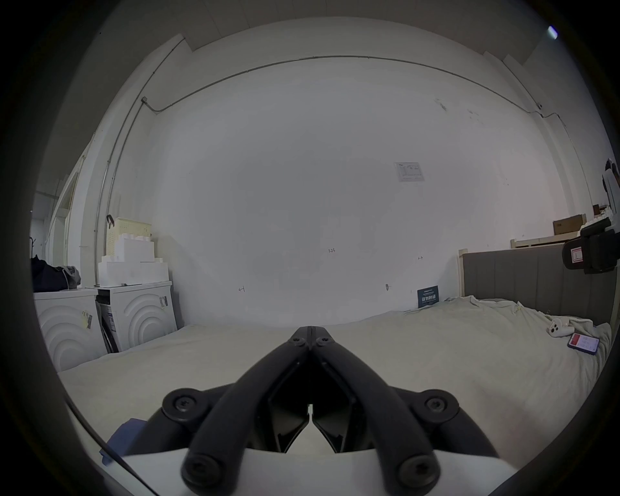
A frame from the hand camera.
Prompt: camera to the spot at pixel (425,167) distance pls
Response: 116.7 cm

Prompt: Depth of the spot at pixel (335,206) from the viewer?
Response: 119.6 cm

Prompt: Depth order question: does the spot at pixel (467,235) come after the spot at pixel (170,236) going away from the camera?
Response: No

